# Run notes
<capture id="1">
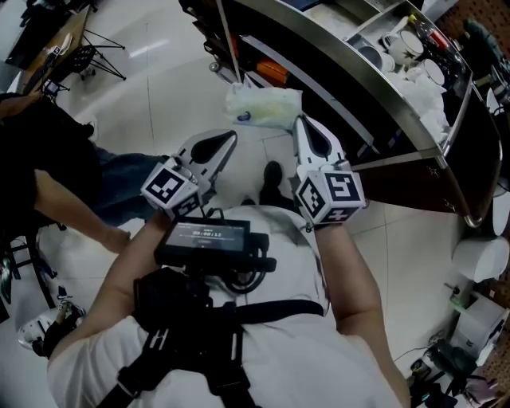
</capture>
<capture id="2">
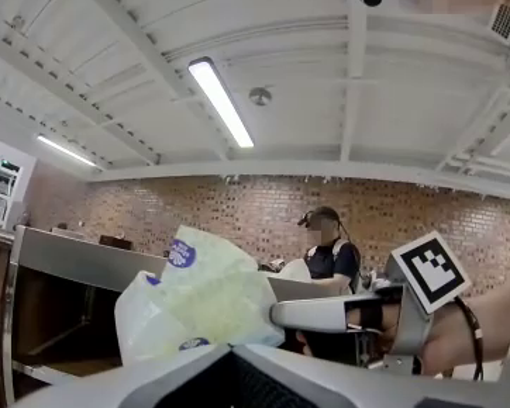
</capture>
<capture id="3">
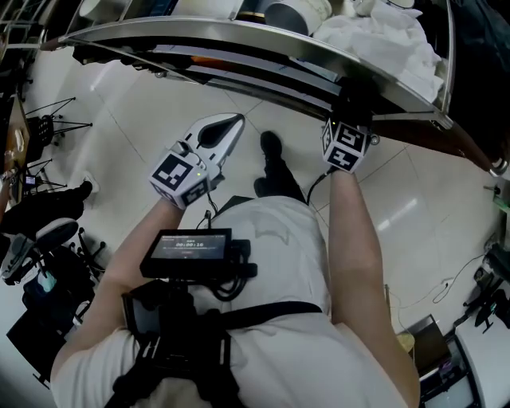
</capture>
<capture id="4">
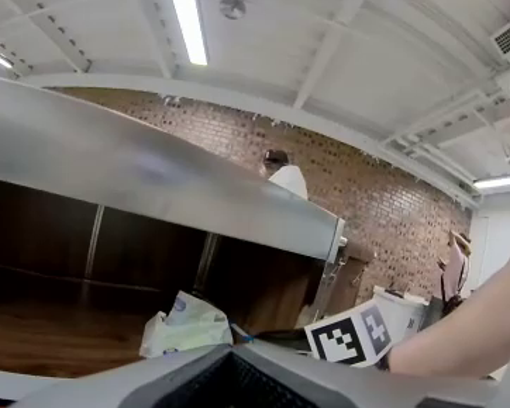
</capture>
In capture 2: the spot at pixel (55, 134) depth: 2.58m.
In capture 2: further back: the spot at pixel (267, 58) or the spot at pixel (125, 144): The spot at pixel (125, 144).
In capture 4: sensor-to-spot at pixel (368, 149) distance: 2.74m.
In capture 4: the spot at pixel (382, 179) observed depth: 2.73m.
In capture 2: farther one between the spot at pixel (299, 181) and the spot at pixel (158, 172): The spot at pixel (158, 172).
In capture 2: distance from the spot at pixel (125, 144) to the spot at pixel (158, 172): 0.68m.
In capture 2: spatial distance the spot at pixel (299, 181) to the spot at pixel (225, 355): 2.81m.
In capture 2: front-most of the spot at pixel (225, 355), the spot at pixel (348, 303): The spot at pixel (225, 355).
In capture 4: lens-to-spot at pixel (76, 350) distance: 0.20m.
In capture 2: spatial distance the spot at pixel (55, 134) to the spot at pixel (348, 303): 4.29m.
